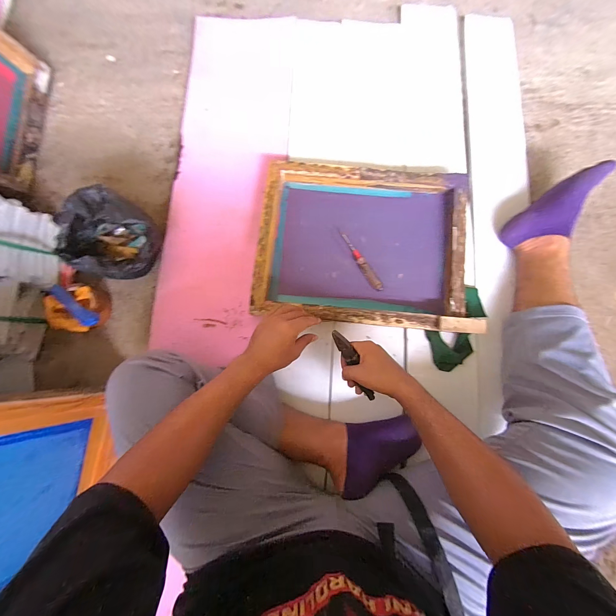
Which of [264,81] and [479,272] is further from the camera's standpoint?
[264,81]

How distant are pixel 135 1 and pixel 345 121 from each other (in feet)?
2.19

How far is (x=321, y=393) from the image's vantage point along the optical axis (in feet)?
1.91

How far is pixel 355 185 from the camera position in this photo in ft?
2.02

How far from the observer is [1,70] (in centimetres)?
66.8

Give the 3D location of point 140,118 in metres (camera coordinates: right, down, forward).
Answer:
(-0.431, -0.487, 0.691)

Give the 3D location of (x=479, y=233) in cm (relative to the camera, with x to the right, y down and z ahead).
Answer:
(39.3, -17.1, 61.6)

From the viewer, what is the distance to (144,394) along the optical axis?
43.9cm

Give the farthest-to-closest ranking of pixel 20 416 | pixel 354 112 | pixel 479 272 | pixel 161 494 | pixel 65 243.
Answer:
pixel 354 112 > pixel 479 272 > pixel 65 243 > pixel 20 416 > pixel 161 494

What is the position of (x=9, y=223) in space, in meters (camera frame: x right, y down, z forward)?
(-0.600, -0.169, 0.539)

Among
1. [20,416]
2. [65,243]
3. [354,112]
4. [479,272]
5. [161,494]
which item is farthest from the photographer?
[354,112]

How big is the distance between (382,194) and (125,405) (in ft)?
2.17

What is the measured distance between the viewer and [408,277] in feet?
2.00

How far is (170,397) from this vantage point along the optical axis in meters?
0.44

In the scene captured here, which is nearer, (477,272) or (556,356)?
(556,356)

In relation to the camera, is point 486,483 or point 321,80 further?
point 321,80

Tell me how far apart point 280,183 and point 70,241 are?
43.9cm

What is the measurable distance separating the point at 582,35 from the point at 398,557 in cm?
122.1

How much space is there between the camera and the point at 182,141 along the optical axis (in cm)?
65.8

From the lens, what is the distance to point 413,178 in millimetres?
606

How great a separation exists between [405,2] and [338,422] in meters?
1.07

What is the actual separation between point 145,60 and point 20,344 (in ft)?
2.53

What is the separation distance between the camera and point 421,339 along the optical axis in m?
0.59
